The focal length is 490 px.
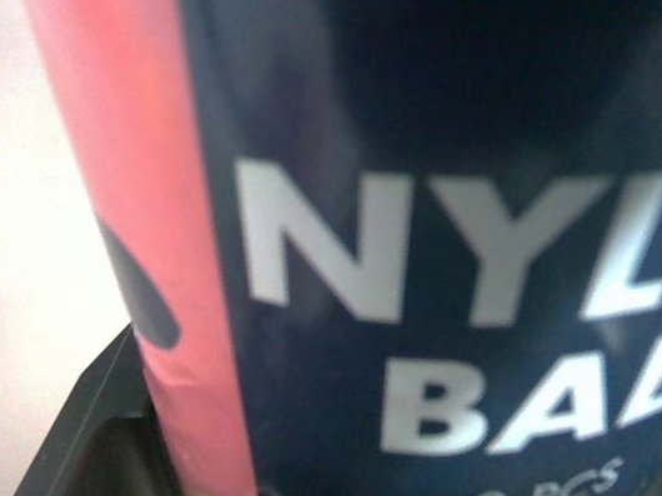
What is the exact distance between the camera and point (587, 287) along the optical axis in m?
0.042

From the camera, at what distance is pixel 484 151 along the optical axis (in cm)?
3.6

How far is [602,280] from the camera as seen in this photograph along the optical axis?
0.136 feet

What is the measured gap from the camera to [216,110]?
0.038 meters

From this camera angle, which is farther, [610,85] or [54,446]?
[54,446]

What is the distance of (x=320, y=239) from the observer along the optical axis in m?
0.041

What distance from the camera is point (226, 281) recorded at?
0.151 ft

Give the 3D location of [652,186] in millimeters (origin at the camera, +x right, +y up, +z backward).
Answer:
(25, 5, -38)

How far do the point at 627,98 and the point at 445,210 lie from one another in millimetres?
15

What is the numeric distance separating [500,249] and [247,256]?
0.021m

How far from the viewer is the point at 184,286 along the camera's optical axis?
48 mm

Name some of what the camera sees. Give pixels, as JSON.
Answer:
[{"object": "tube", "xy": [429, 261]}]

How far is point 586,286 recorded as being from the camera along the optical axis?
0.042m

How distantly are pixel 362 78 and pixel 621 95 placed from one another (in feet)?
0.060

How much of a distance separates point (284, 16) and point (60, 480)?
0.170 feet

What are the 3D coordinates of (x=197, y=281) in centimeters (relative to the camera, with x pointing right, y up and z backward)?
(-1.3, -0.3, -4.7)
